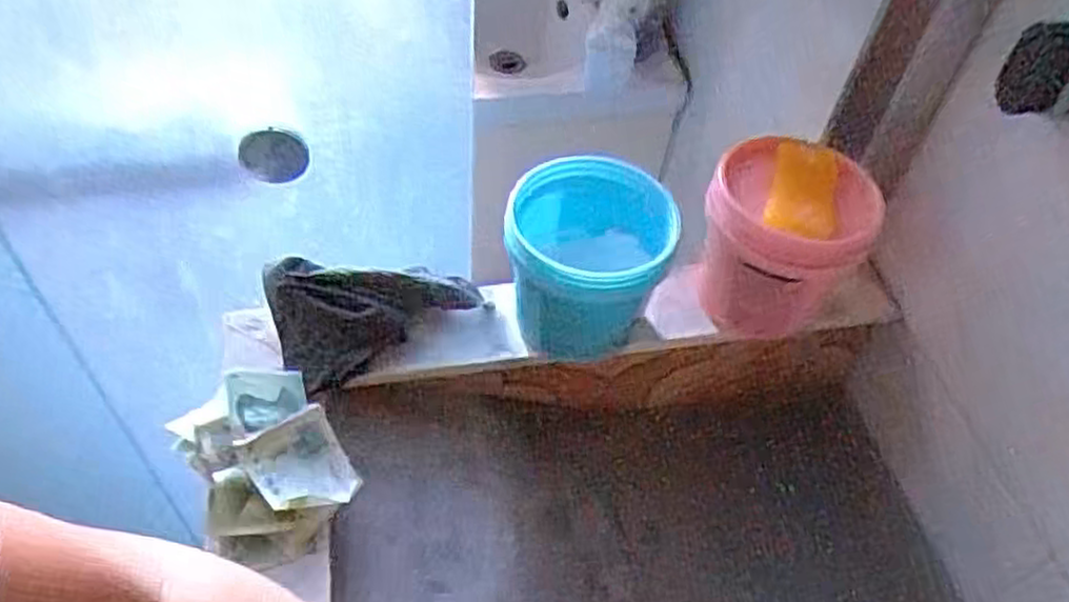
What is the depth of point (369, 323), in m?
0.566
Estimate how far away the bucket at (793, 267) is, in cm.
61.8
